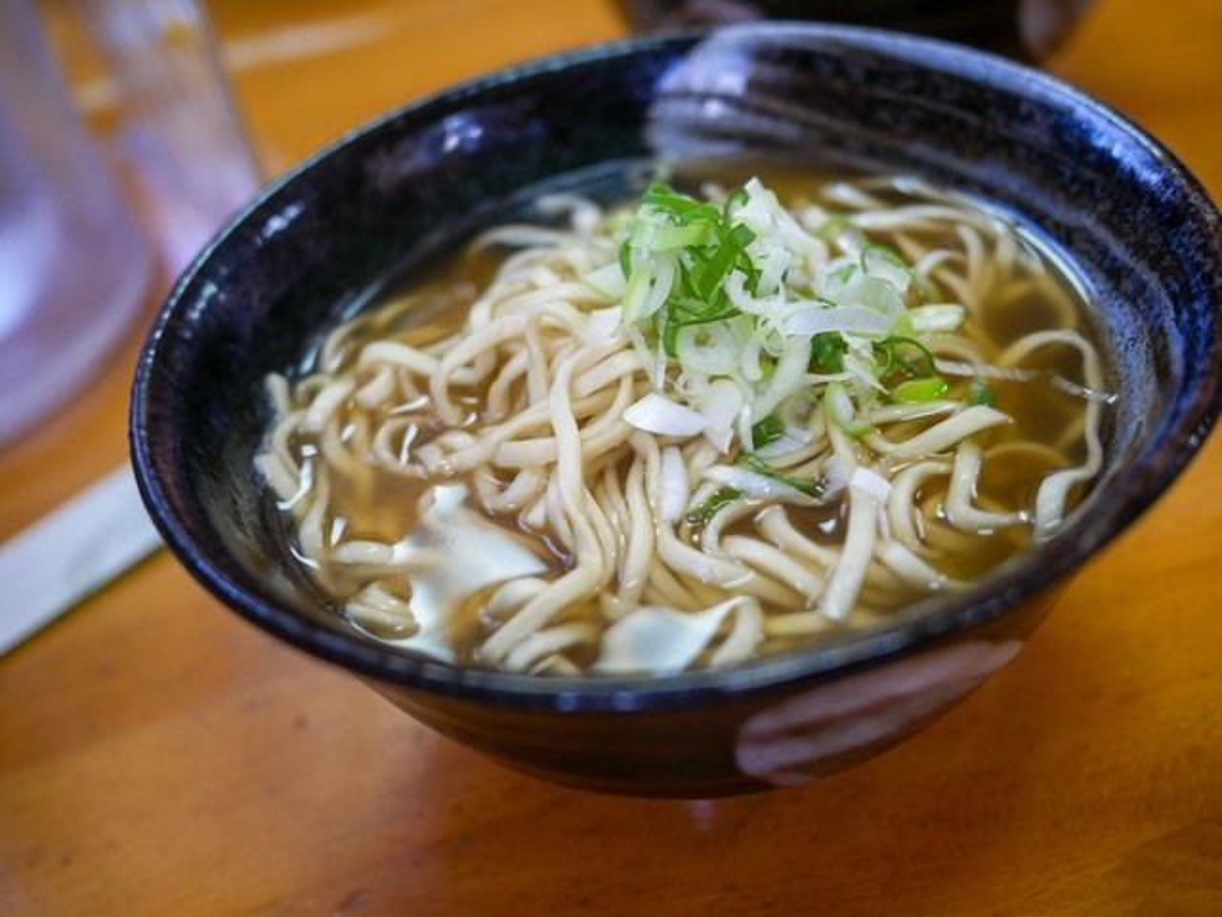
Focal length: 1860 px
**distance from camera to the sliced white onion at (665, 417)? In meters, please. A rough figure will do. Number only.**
0.31

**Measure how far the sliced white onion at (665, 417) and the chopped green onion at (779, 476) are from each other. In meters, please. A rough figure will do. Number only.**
0.02

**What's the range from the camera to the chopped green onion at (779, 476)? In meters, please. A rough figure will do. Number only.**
0.31

